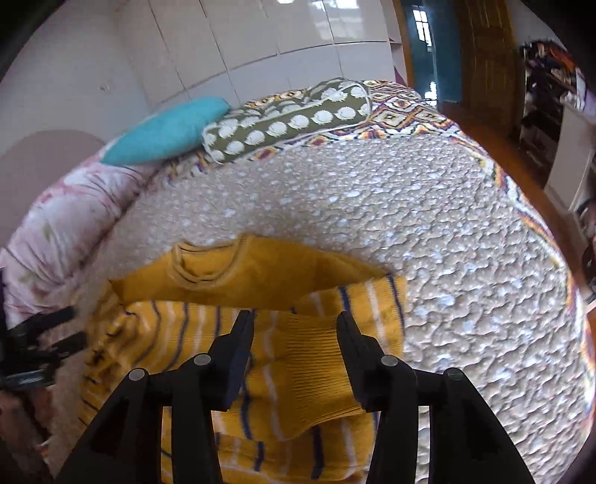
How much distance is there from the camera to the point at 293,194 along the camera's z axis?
1.116 ft

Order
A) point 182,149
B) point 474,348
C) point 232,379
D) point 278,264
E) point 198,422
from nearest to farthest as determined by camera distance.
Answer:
point 198,422
point 232,379
point 474,348
point 278,264
point 182,149

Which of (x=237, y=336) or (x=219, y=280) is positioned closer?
(x=237, y=336)

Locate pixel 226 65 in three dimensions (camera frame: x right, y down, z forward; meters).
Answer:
(-0.571, -1.591, 1.360)

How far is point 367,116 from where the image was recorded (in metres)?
0.44

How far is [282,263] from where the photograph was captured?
24.6cm

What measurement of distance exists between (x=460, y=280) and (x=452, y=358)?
0.256 feet

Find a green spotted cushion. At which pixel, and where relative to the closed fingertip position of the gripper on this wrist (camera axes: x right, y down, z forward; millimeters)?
(290, 118), offset (-12, -352, 333)

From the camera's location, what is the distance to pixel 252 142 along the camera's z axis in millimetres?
476

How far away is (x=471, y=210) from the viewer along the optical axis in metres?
0.23

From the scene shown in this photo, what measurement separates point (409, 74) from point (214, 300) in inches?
116.34

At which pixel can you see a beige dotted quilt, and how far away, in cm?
(409,209), 26.0 cm

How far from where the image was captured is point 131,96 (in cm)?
130.4

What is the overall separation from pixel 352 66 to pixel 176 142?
66.36 inches

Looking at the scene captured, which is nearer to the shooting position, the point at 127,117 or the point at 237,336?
the point at 237,336

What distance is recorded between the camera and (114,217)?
0.55 meters

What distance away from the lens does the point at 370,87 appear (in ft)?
2.06

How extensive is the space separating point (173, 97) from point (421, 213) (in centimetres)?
229.6

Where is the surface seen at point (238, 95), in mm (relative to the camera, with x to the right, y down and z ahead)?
(-482, -1377, 1580)
